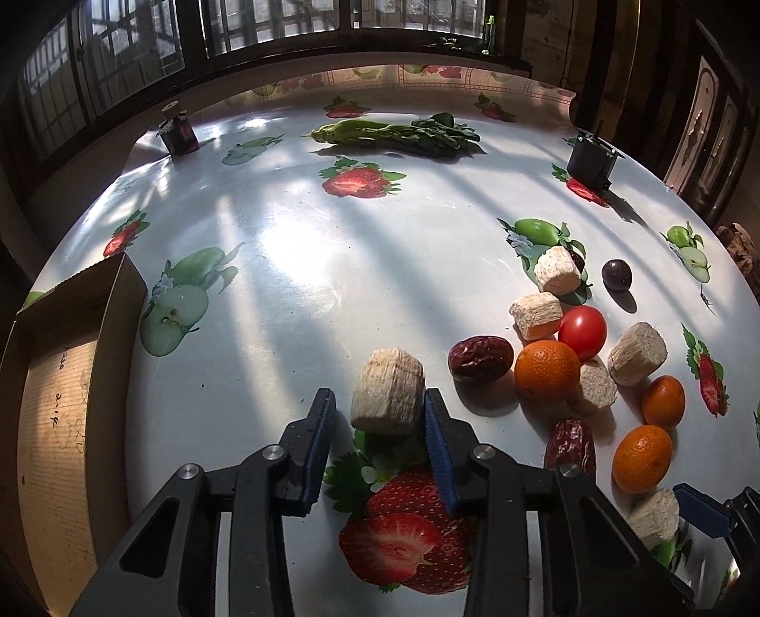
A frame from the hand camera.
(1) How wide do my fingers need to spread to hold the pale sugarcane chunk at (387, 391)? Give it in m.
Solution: 0.03 metres
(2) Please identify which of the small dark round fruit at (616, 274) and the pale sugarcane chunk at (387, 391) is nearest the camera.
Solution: the pale sugarcane chunk
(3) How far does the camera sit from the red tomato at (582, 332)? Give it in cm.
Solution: 12 centimetres
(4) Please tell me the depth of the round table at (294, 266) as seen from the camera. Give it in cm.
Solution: 18 centimetres
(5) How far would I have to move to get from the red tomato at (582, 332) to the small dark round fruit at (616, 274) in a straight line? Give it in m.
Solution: 0.09 metres
